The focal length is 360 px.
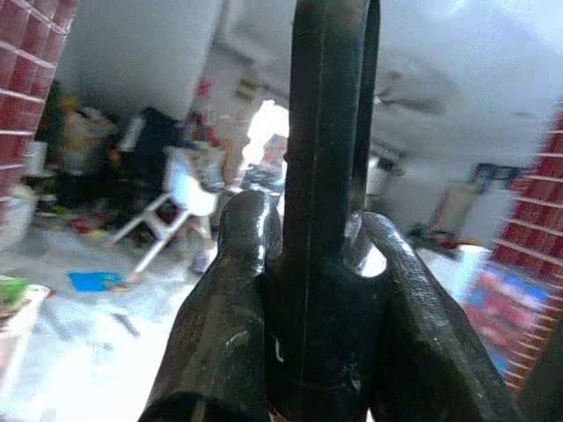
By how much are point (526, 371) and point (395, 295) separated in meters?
0.746

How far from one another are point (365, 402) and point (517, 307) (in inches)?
30.86

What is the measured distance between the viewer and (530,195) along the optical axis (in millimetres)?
811

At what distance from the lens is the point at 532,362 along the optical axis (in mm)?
627

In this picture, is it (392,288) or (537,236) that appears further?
(537,236)

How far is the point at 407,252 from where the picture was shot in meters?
0.073

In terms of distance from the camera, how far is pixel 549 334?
2.034 ft

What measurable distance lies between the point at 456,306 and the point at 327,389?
27 millimetres

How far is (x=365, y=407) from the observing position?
0.210ft

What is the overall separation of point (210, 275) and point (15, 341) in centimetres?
123.1

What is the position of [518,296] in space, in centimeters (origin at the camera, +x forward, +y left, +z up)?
(70.5, -45.7, -17.0)

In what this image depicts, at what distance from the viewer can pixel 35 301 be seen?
996 mm

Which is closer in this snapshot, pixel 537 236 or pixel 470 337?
pixel 470 337

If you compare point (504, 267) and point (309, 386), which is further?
point (504, 267)

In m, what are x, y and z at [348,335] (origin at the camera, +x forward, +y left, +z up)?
(0.060, -0.010, -0.021)

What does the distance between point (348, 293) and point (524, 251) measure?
0.837 m

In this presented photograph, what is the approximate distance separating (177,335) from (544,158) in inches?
39.98

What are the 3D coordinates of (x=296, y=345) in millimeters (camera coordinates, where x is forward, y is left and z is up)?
(61, -2, -23)

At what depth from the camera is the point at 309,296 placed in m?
0.059

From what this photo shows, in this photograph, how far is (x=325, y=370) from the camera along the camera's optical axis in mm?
61

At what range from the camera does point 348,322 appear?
59 millimetres
